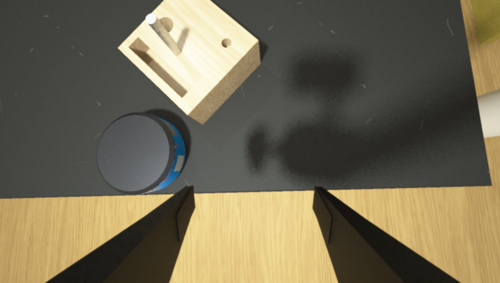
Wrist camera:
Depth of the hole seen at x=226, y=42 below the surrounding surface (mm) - 13 millimeters
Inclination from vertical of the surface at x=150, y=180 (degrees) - 90 deg
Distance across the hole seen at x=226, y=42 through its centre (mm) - 10 millimeters
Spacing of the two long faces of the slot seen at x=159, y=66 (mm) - 15 millimeters
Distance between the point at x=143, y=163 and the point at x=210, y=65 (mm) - 117 millimeters
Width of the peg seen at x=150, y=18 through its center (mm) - 9 millimeters
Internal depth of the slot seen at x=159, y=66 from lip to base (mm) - 21 millimeters
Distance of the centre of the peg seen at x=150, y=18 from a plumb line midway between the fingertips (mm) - 152 millimeters
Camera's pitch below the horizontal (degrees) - 82 deg
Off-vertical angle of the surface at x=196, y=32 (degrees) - 90 deg
